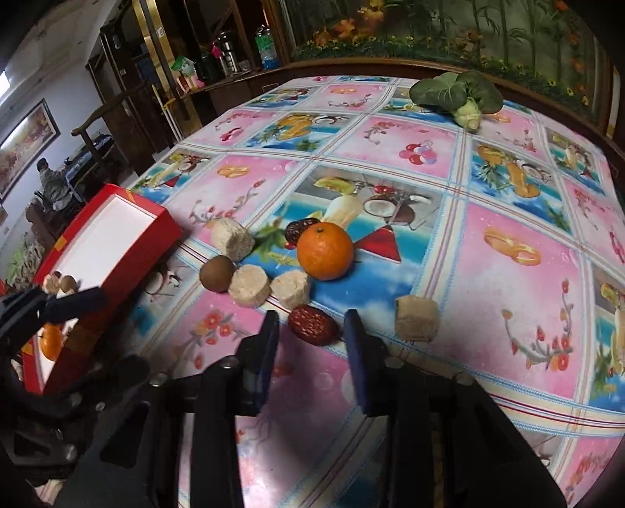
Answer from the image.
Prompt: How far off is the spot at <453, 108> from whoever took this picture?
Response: 23.8cm.

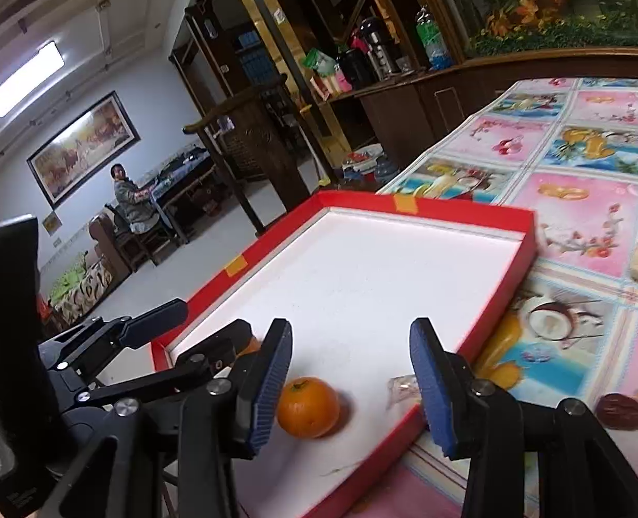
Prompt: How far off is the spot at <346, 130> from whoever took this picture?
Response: 209.4cm.

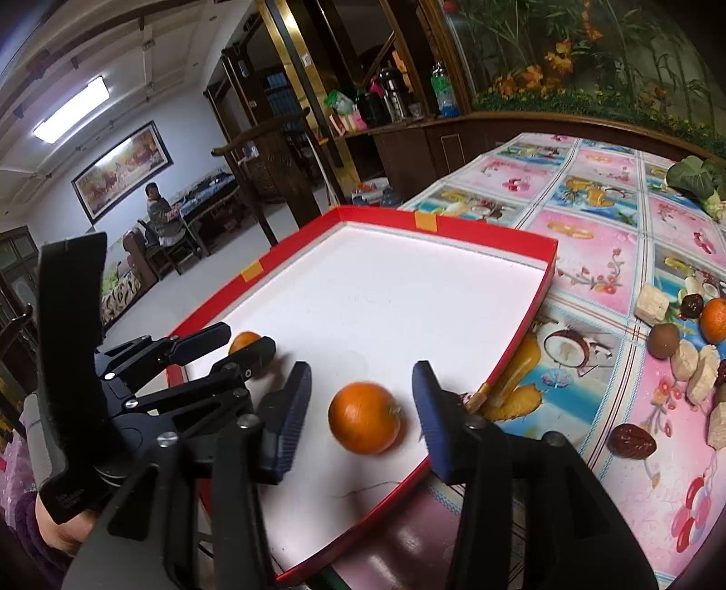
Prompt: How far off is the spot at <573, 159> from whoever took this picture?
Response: 34.2cm.

